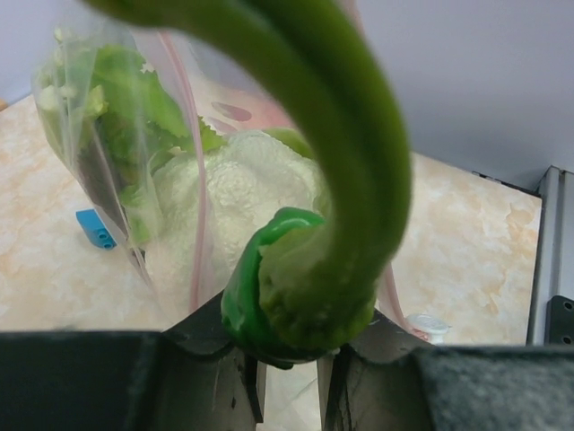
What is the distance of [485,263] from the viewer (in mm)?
417

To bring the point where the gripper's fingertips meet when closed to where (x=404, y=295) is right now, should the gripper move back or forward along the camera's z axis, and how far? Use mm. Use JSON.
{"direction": "forward", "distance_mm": 237}

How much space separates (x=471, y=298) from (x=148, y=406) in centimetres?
40.5

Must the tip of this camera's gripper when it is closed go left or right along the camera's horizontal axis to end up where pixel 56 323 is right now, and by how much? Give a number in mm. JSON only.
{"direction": "left", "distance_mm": 210}

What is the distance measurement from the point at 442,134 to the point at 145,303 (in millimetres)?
456

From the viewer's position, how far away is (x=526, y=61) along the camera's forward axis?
452mm

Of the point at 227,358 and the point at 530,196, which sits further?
the point at 530,196

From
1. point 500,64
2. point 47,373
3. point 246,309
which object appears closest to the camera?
point 47,373

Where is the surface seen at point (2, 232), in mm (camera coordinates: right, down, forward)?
(-303, 18, 410)

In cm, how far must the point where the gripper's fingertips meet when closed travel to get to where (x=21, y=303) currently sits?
33.2

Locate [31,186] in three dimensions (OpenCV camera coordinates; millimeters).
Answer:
(-300, -34, 454)

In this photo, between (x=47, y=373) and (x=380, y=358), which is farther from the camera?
(x=380, y=358)

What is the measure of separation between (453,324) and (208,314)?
1.120 ft

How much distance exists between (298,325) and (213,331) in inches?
0.73

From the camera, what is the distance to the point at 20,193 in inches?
17.57

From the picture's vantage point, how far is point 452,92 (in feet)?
1.697

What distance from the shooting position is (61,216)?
0.427 m

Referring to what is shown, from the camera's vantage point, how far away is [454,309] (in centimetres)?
37.9

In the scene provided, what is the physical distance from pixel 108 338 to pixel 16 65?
0.700 m

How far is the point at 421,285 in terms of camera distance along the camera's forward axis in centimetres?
39.5

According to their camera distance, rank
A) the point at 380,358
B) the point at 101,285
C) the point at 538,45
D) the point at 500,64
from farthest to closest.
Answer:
the point at 500,64 > the point at 538,45 > the point at 101,285 > the point at 380,358

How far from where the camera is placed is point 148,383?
4.2 cm

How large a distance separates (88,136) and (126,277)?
0.866 feet

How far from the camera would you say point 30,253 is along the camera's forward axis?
15.53 inches

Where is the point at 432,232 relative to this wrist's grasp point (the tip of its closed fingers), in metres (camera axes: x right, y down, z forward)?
(0.165, 0.000, 0.293)

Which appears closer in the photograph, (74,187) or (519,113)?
(74,187)

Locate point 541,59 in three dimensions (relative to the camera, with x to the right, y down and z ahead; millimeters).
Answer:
(297, -182, 445)
